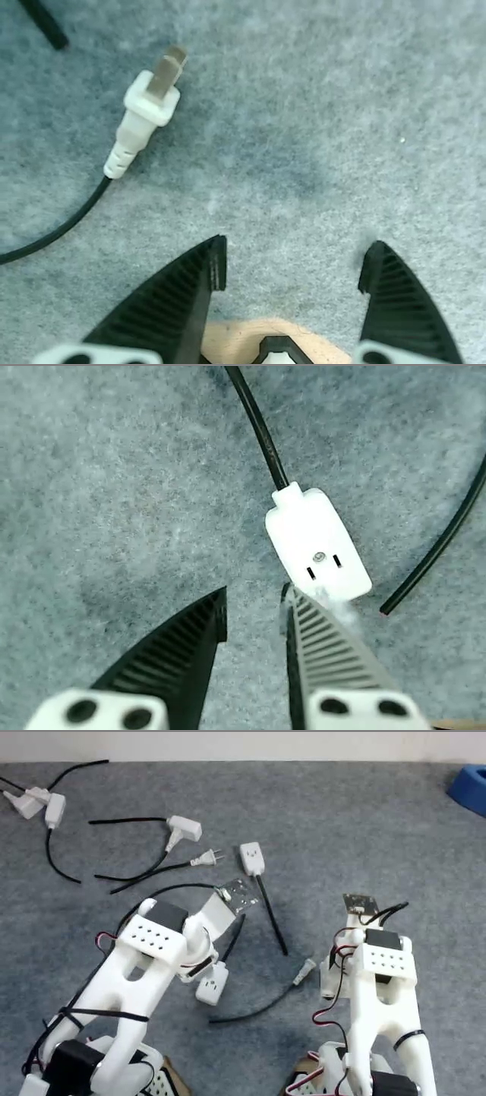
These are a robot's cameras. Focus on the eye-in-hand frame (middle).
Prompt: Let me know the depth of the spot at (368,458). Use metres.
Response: 0.145

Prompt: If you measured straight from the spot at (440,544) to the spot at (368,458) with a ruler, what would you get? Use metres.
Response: 0.050

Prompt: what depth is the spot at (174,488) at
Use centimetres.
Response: 15.6

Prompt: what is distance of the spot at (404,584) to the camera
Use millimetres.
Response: 160

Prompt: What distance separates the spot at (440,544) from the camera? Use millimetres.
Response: 152

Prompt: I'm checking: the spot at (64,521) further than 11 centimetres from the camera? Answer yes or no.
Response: Yes

